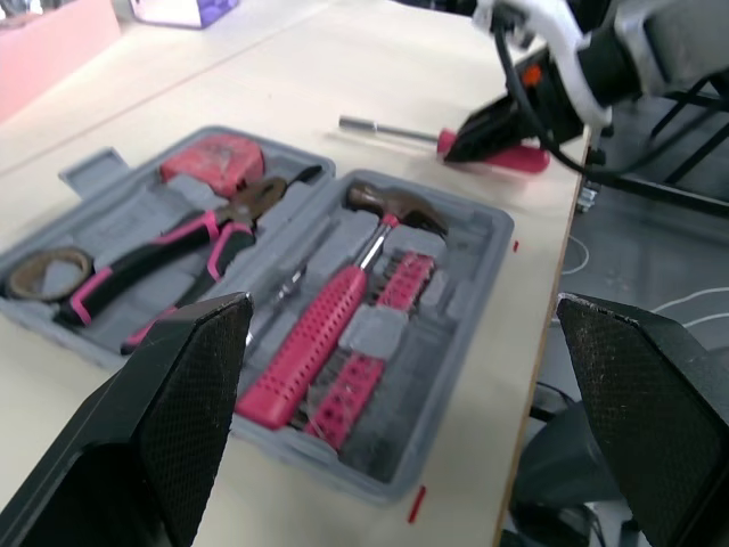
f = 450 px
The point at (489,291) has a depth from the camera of 25.5 cm.
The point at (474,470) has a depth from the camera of 19.5 cm.
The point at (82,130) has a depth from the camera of 37.4 cm.
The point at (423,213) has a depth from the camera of 29.4 cm.
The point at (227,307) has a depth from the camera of 8.8 cm.
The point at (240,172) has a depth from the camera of 31.4 cm.
